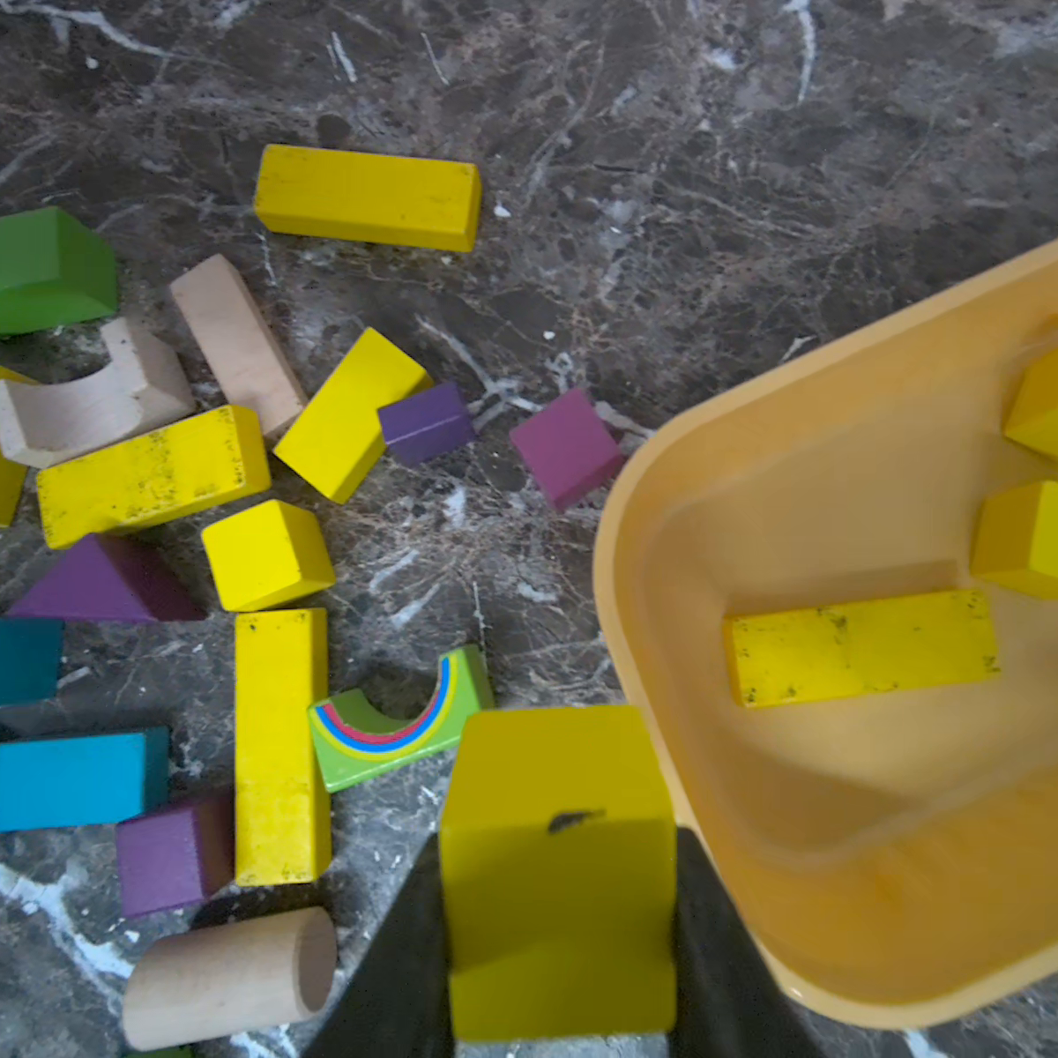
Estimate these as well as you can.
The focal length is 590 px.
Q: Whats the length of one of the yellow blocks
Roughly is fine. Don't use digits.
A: Nine centimetres.
